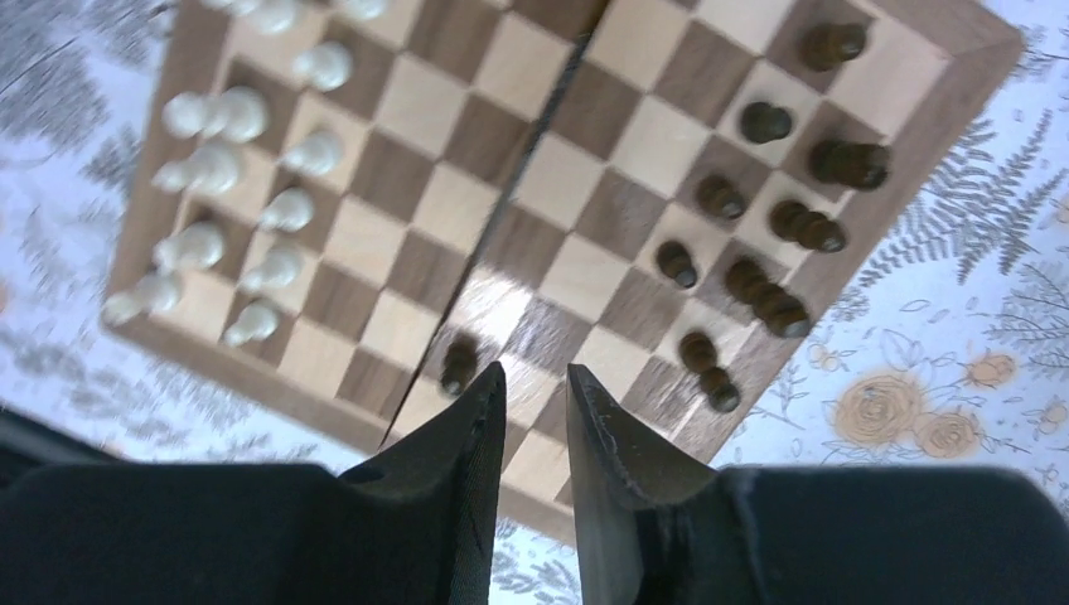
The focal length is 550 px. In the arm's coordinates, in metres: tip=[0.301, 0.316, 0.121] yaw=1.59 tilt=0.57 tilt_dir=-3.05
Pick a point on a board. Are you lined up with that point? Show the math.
Board: pixel (569, 299)
Spot straight below the gripper: (548, 287)
Offset right in the image ≈ 0.009 m
Offset up in the image ≈ -0.005 m
Image right, in the arm's axes = (cos(yaw), sin(yaw)) = (cos(1.59), sin(1.59)) = (-0.019, 1.000)
Image up, in the arm's axes = (-sin(yaw), cos(yaw)) = (-1.000, -0.019)
Move = offset right * image right + offset up * image up = 0.009 * (-0.019, 1.000) + (-0.005) * (-1.000, -0.019) = (0.005, 0.009) m
Target = tip + move = (0.301, 0.316) + (0.005, 0.009) = (0.306, 0.325) m
Length of the move = sqrt(0.005^2 + 0.009^2) = 0.010 m
Lined up (within 0.02 m)? 0.010 < 0.02, so yes
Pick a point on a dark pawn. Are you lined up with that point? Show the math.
Dark pawn: pixel (767, 125)
Spot straight below the gripper: (548, 287)
Offset right in the image ≈ 0.077 m
Offset up in the image ≈ 0.066 m
Image right, in the arm's axes = (cos(yaw), sin(yaw)) = (cos(1.59), sin(1.59)) = (-0.019, 1.000)
Image up, in the arm's axes = (-sin(yaw), cos(yaw)) = (-1.000, -0.019)
Move = offset right * image right + offset up * image up = 0.077 * (-0.019, 1.000) + 0.066 * (-1.000, -0.019) = (-0.067, 0.076) m
Target = tip + move = (0.301, 0.316) + (-0.067, 0.076) = (0.234, 0.392) m
Length of the move = sqrt((-0.067)^2 + 0.076^2) = 0.101 m
Lined up (within 0.02 m)? 0.101 >= 0.02, so no
